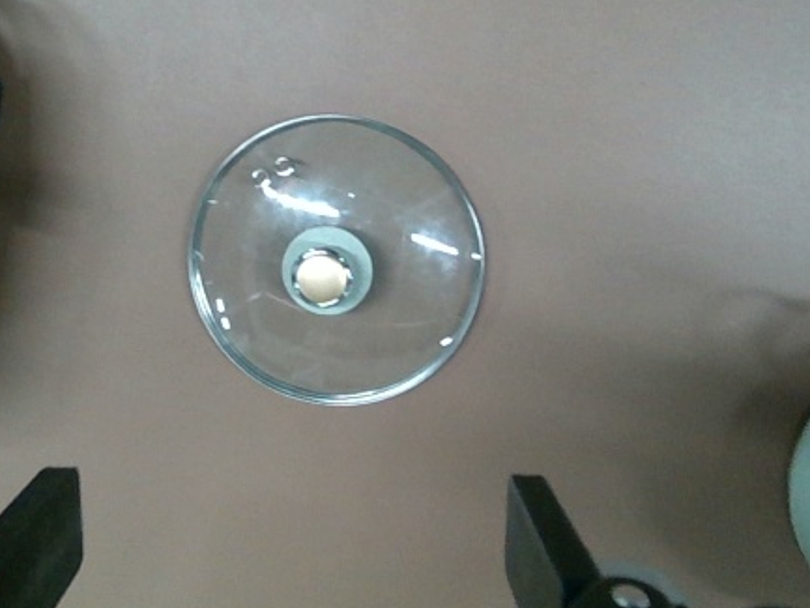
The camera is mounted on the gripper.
Are the gripper and the lid @ (335, 262) aligned to within 2.8 cm? Answer in JSON.
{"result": true}

In the direction the gripper is pointing, how far off is the lid @ (335, 262) (cm)? Answer in JSON.
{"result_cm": 37.5}

